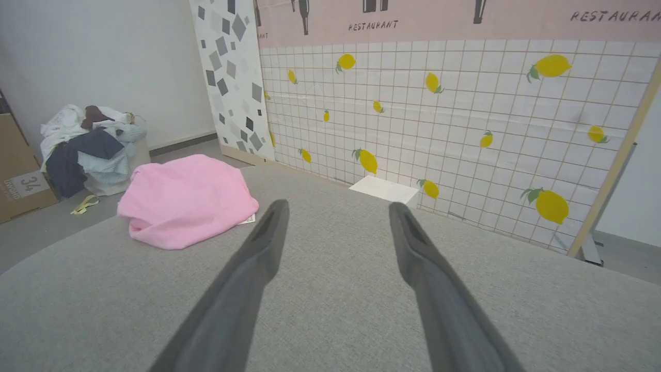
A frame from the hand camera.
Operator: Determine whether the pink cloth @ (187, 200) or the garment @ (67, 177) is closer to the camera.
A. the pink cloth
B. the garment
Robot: A
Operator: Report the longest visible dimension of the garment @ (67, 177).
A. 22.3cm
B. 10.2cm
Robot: A
